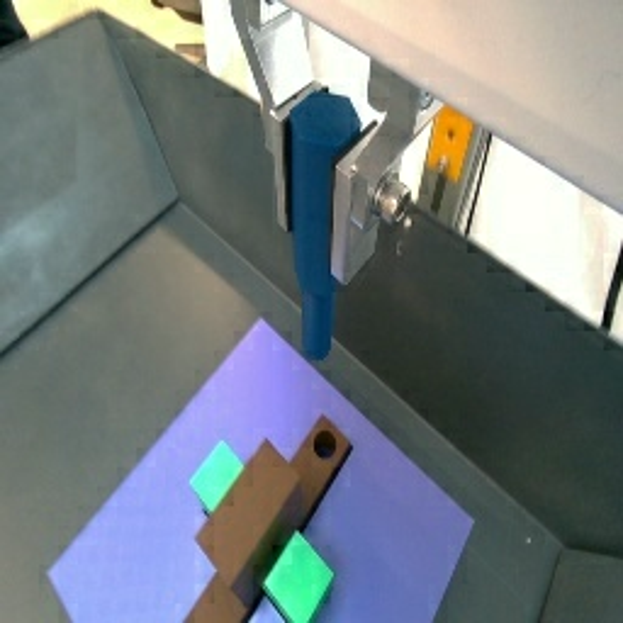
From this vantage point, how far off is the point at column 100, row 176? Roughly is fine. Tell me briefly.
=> 49 cm, roughly.
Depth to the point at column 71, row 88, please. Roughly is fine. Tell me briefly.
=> Somewhere near 48 cm.
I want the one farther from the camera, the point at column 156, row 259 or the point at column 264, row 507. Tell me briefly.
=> the point at column 156, row 259
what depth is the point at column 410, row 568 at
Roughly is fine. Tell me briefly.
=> Looks like 28 cm.
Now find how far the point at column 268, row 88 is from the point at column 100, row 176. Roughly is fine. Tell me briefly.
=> About 45 cm apart.
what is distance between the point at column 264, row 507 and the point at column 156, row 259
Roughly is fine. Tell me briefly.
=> It's about 35 cm.
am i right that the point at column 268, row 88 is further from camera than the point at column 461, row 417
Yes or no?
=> no
